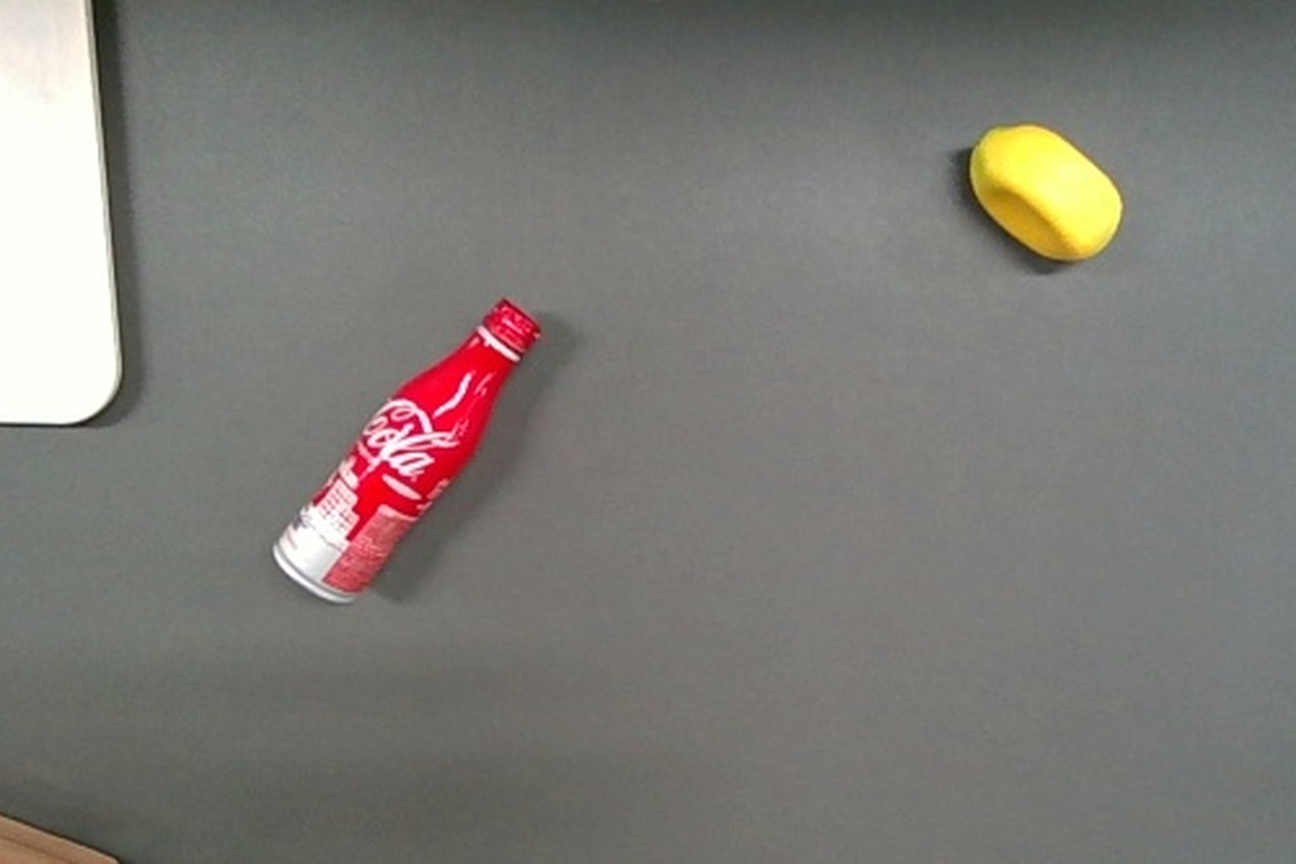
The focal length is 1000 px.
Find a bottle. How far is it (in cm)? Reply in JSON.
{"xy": [415, 446], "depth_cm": 51.4}
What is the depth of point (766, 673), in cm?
59.1
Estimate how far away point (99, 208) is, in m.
0.541
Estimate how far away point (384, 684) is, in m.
0.589
